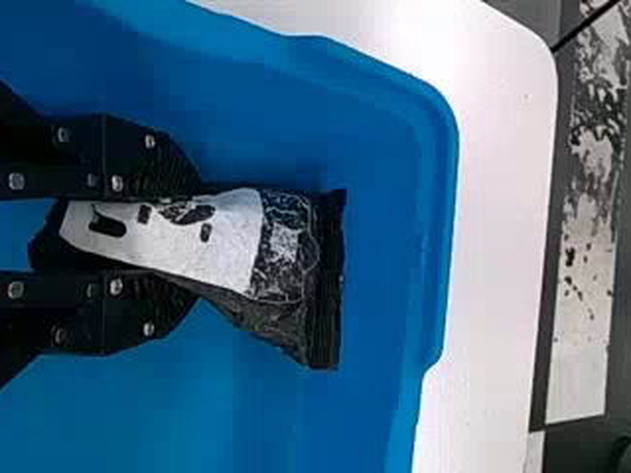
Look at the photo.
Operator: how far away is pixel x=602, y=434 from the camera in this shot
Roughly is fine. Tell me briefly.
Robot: Pixel x=602, y=434 has a depth from the camera of 1.7 m.
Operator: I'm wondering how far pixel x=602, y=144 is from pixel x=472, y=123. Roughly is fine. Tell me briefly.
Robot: In the real scene, pixel x=472, y=123 and pixel x=602, y=144 are separated by 1.8 m, point to point.
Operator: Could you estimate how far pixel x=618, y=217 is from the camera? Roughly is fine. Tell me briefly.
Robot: Seen from the camera, pixel x=618, y=217 lies at a depth of 1.8 m.
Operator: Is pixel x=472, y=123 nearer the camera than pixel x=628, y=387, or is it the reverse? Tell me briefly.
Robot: Between pixel x=628, y=387 and pixel x=472, y=123, the nearer to the camera turns out to be pixel x=472, y=123.
